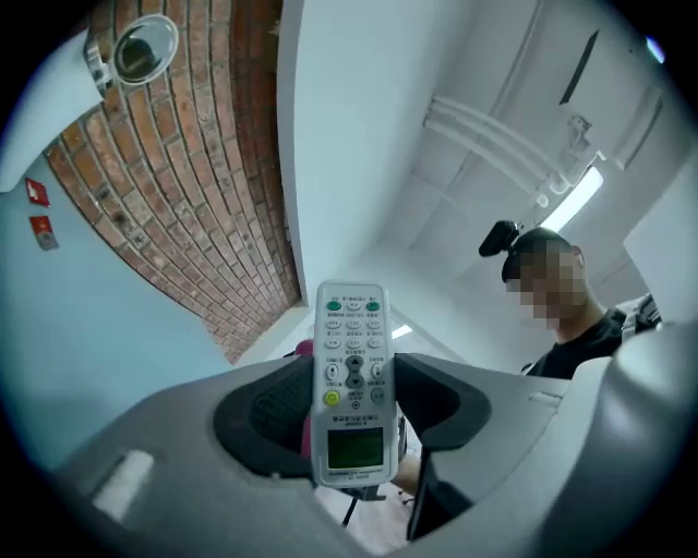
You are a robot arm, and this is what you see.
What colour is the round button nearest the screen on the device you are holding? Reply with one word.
Yellow

How much more distant than the spot at pixel (x=418, y=356) is the spot at pixel (x=353, y=128)? Report lengths in centimeters. A rough figure will do. Just the number.
54

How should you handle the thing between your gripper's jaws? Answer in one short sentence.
Hold the remote control firmly but gently by its sides, without pressing its buttons or squeezing its screen.

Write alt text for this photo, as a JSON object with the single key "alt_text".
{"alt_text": "Wide-angle view from a gripper holding a white remote control, with a brick wall on the left and a person in a black top on the right."}

